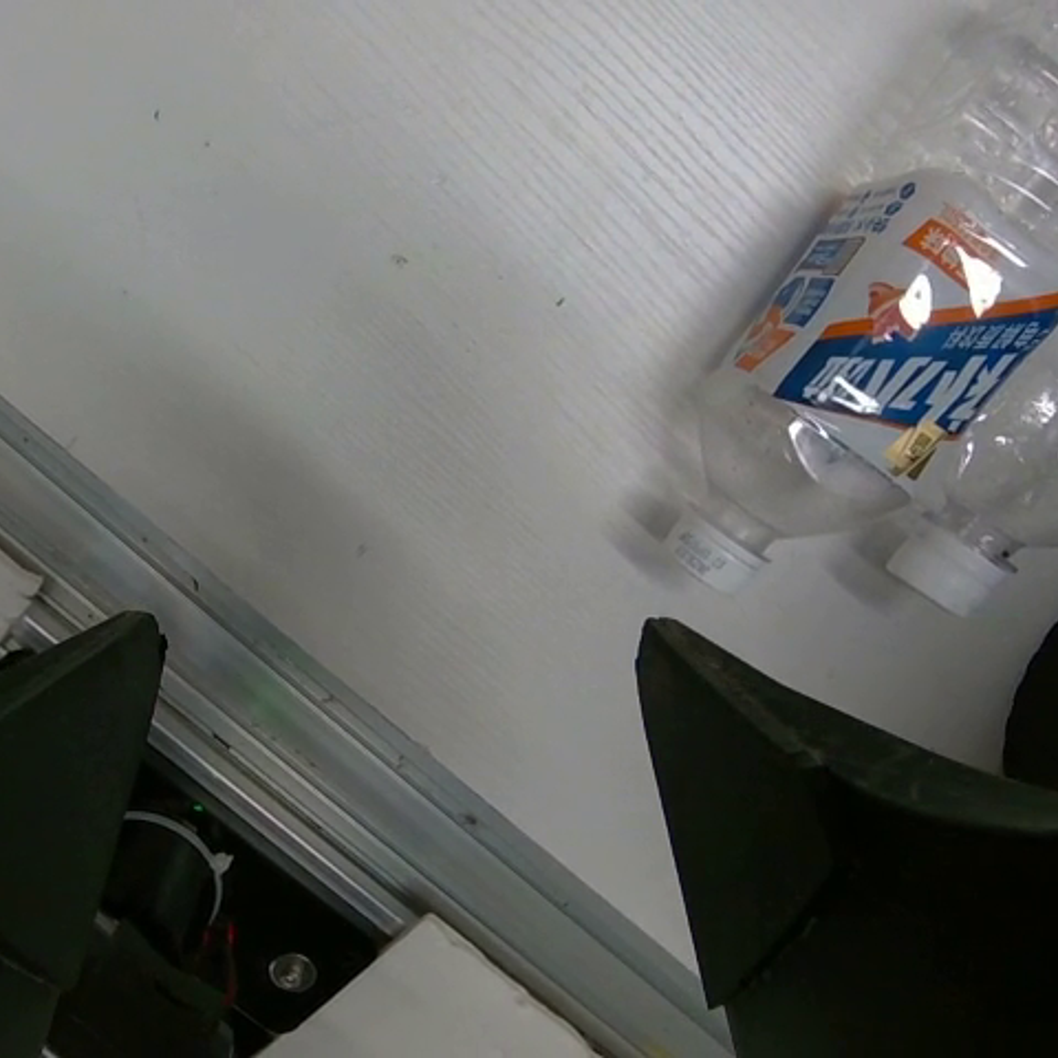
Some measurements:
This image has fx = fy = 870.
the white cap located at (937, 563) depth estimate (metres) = 0.28
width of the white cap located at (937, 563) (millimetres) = 20
